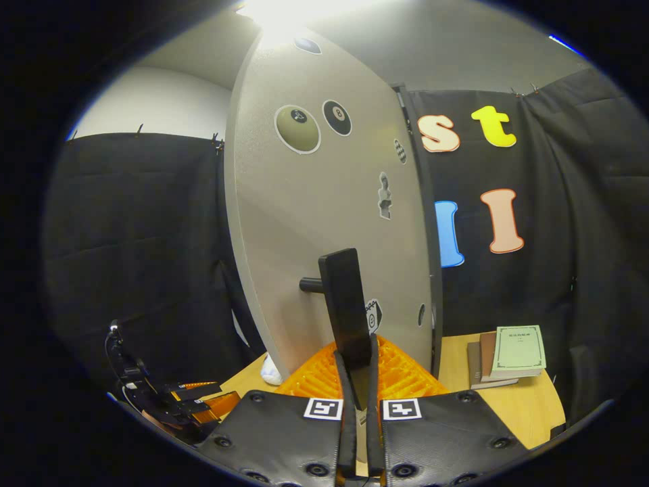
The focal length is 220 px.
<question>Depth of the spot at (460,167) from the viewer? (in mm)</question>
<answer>741</answer>
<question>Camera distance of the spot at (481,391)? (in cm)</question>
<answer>36.4</answer>
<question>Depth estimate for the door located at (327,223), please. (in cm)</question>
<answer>16.3</answer>
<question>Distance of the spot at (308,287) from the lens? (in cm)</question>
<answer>13.4</answer>
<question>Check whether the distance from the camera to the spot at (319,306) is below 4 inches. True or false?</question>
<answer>false</answer>
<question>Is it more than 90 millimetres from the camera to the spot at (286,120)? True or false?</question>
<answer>true</answer>
